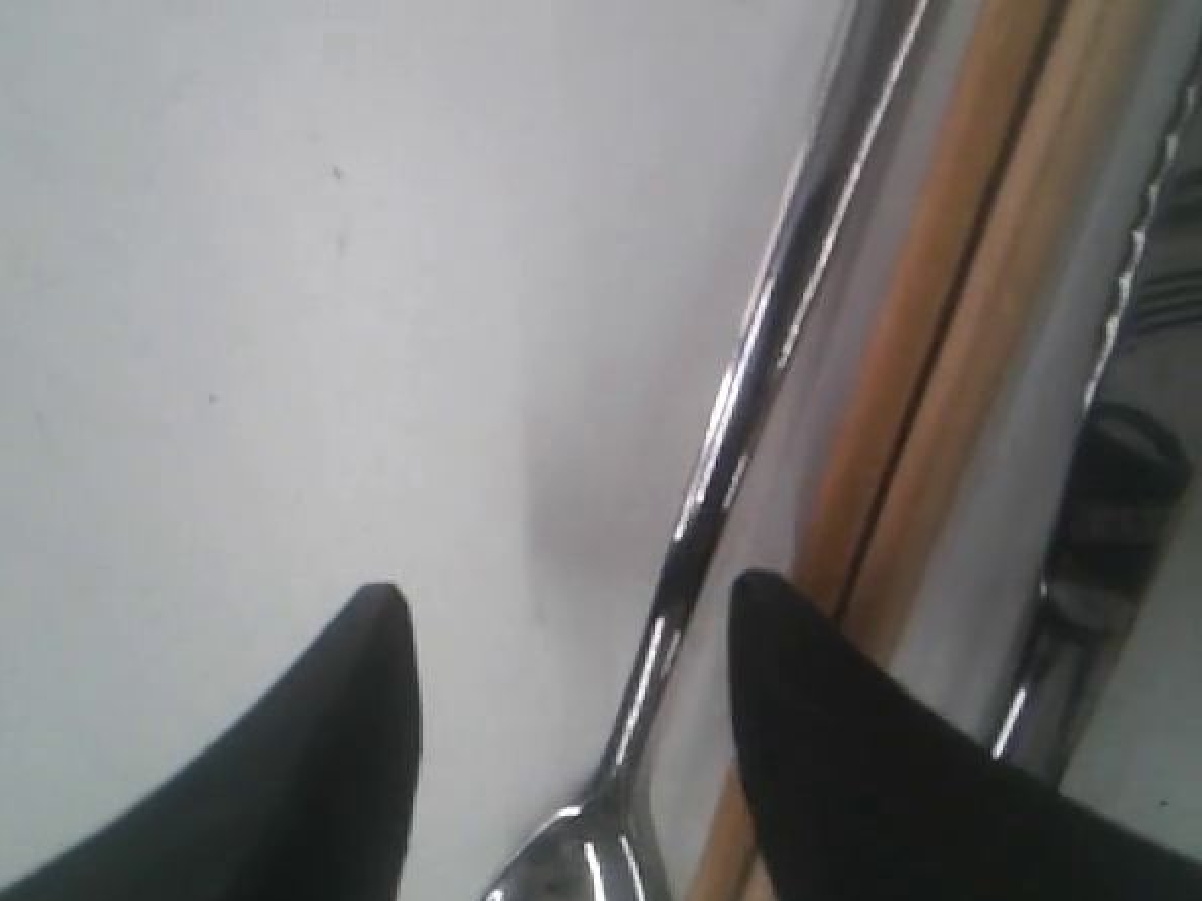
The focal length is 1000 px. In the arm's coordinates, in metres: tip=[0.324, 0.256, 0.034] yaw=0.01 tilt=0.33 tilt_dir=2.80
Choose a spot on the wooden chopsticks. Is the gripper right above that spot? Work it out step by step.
Wooden chopsticks: at (956, 346)
Going straight down, the gripper lands at: (613, 640)
Gap right in the picture ≈ 0.041 m
Gap up in the picture ≈ 0.045 m
Picture right, in the arm's axes = (cos(yaw), sin(yaw)) = (cos(0.01), sin(0.01)) = (1.000, 0.010)
Picture up, in the arm's axes = (-sin(yaw), cos(yaw)) = (-0.010, 1.000)
Move = gap right * picture right + gap up * picture up = 0.041 * (1.000, 0.010) + 0.045 * (-0.010, 1.000) = (0.041, 0.045) m
Goal = tip + move = (0.324, 0.256) + (0.041, 0.045) = (0.365, 0.301) m
Distance to move = sqrt(0.041^2 + 0.045^2) = 0.061 m
Lined up (within 0.02 m)? 0.061 >= 0.02, so no
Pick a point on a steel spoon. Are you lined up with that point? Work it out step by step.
Steel spoon: at (714, 468)
Going straight down, the gripper lands at: (613, 640)
Gap right in the picture ≈ 0.013 m
Gap up in the picture ≈ 0.026 m
Picture right, in the arm's axes = (cos(yaw), sin(yaw)) = (cos(0.01), sin(0.01)) = (1.000, 0.010)
Picture up, in the arm's axes = (-sin(yaw), cos(yaw)) = (-0.010, 1.000)
Move = gap right * picture right + gap up * picture up = 0.013 * (1.000, 0.010) + 0.026 * (-0.010, 1.000) = (0.013, 0.026) m
Goal = tip + move = (0.324, 0.256) + (0.013, 0.026) = (0.337, 0.282) m
Distance to move = sqrt(0.013^2 + 0.026^2) = 0.029 m
Lined up (within 0.02 m)? 0.029 >= 0.02, so no
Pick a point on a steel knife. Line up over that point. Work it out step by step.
Steel knife: at (1127, 275)
Going straight down, the gripper lands at: (613, 640)
Gap right in the picture ≈ 0.058 m
Gap up in the picture ≈ 0.054 m
Picture right, in the arm's axes = (cos(yaw), sin(yaw)) = (cos(0.01), sin(0.01)) = (1.000, 0.010)
Picture up, in the arm's axes = (-sin(yaw), cos(yaw)) = (-0.010, 1.000)
Move = gap right * picture right + gap up * picture up = 0.058 * (1.000, 0.010) + 0.054 * (-0.010, 1.000) = (0.057, 0.055) m
Goal = tip + move = (0.324, 0.256) + (0.057, 0.055) = (0.381, 0.311) m
Distance to move = sqrt(0.057^2 + 0.055^2) = 0.079 m
Lined up already (within 0.02 m)? 0.079 >= 0.02, so no
